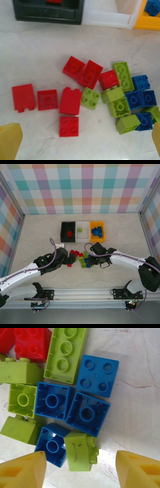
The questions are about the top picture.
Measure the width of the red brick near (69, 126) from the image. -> 1.2 inches
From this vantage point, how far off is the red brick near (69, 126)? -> 8.4 inches
